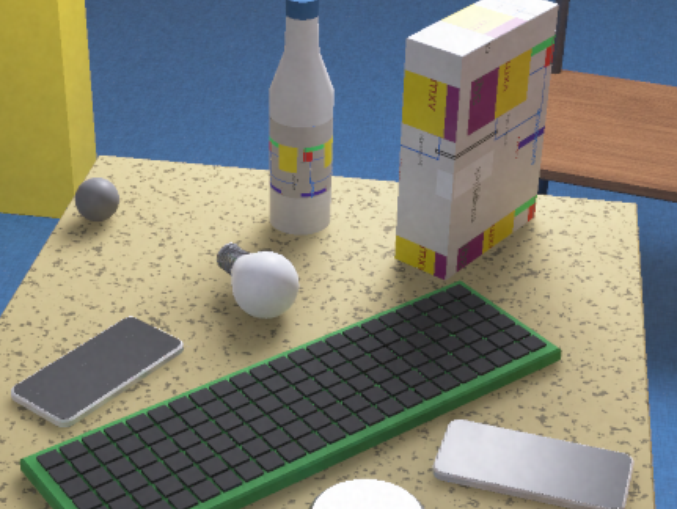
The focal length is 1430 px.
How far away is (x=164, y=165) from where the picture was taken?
1.48 metres

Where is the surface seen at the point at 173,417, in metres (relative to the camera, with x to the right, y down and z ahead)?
(-0.128, 0.126, 1.103)

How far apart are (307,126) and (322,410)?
307 millimetres

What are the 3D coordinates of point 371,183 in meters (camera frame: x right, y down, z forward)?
(0.034, -0.073, 1.458)

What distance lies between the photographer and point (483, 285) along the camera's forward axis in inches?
51.22

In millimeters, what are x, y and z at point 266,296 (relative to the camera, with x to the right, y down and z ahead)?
(-62, 35, 1212)

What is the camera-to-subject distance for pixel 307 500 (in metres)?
1.05

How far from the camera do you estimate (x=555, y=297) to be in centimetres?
128.6

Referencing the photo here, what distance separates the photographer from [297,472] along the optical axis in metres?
1.06

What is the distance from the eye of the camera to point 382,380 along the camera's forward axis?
1.15 meters

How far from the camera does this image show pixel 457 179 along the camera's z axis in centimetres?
125.5

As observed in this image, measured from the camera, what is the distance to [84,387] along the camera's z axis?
3.753 feet

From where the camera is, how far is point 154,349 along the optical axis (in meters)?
1.19

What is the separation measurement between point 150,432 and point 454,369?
254 mm
